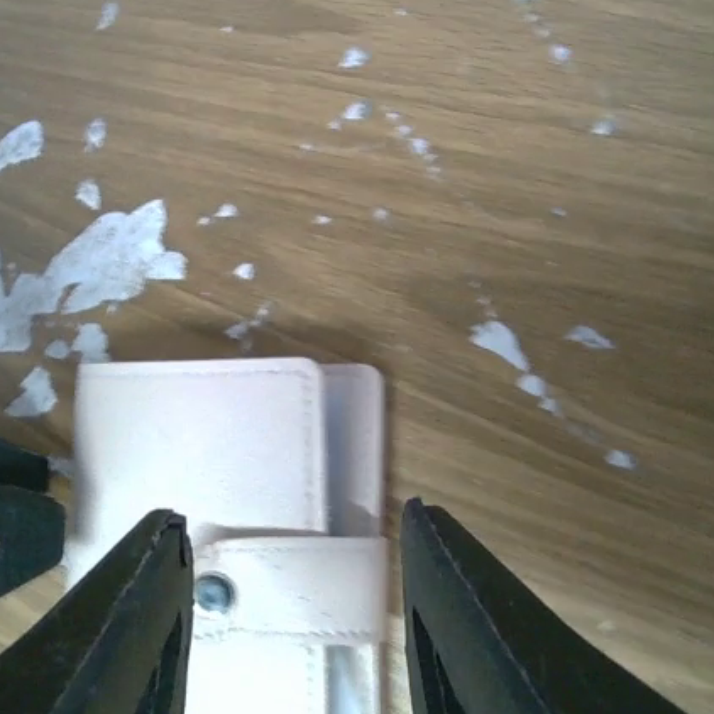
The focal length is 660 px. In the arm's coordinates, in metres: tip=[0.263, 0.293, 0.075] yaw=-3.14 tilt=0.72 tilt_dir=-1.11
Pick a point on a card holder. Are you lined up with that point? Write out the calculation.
Card holder: pixel (259, 449)
Where the gripper would land, going straight down: (395, 501)
Error right in the image ≈ -0.026 m
Error up in the image ≈ 0.013 m
Image right, in the arm's axes = (cos(yaw), sin(yaw)) = (cos(-3.14), sin(-3.14)) = (-1.000, -0.002)
Image up, in the arm's axes = (-sin(yaw), cos(yaw)) = (0.002, -1.000)
Move = error right * image right + error up * image up = -0.026 * (-1.000, -0.002) + 0.013 * (0.002, -1.000) = (0.026, -0.013) m
Goal = tip + move = (0.263, 0.293) + (0.026, -0.013) = (0.289, 0.280) m
Distance to move = sqrt(0.026^2 + (-0.013)^2) = 0.029 m
Lined up (within 0.02 m)? 0.029 >= 0.02, so no
